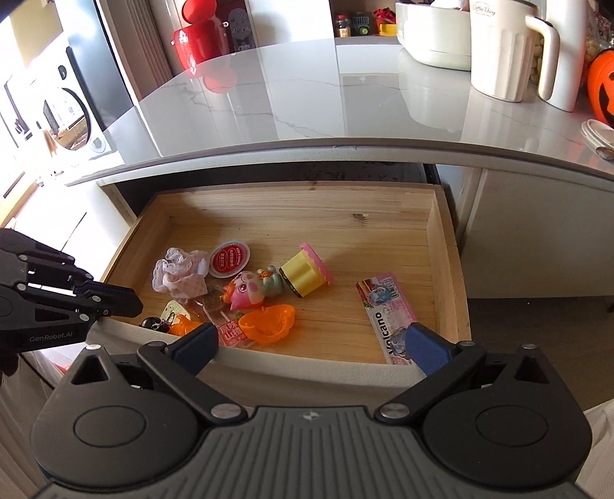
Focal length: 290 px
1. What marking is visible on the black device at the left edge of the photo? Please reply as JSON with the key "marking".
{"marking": "white lettering"}
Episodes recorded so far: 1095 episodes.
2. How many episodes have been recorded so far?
1095 episodes
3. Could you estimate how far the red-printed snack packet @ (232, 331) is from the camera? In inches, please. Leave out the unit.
11.2
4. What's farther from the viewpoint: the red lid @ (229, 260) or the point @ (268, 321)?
red lid
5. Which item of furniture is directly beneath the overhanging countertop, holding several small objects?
An open wooden drawer
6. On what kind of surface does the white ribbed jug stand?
A glossy, light-coloured countertop
